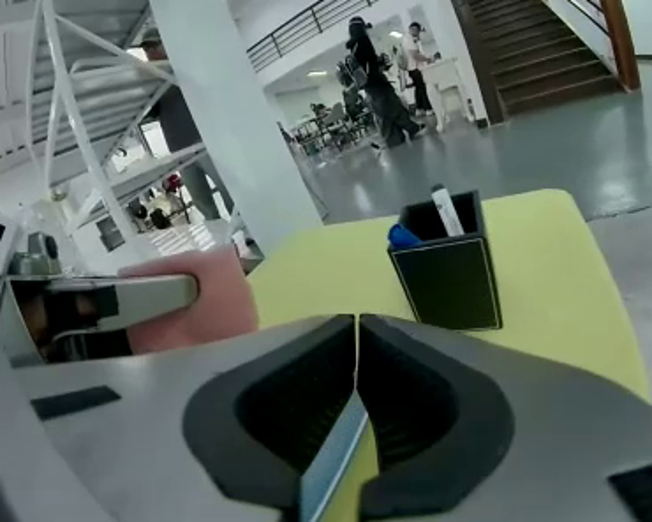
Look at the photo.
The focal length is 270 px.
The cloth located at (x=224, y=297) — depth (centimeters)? Approximately 21.7 centimeters.
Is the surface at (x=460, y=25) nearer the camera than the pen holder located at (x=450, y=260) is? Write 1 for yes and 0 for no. 0
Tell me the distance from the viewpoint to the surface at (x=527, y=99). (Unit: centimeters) Approximately 172.6 centimeters.
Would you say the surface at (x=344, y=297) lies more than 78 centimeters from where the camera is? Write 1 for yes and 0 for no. 0
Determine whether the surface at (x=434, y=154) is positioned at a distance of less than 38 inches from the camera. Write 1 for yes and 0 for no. 0
